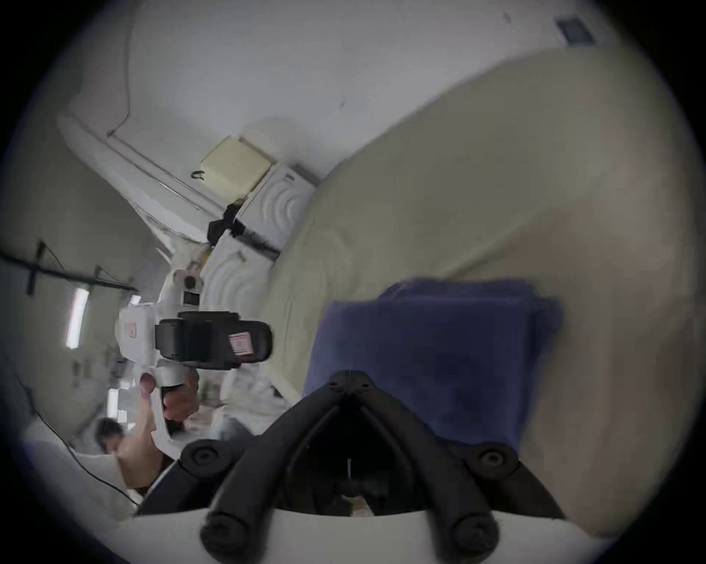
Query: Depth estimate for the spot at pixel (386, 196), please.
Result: 39.2 cm
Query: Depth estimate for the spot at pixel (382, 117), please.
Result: 87.8 cm
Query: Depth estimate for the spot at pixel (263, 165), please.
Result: 131.0 cm
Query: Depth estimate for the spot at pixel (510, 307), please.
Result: 11.7 cm
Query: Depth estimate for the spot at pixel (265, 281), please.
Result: 112.1 cm
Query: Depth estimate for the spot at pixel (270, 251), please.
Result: 123.0 cm
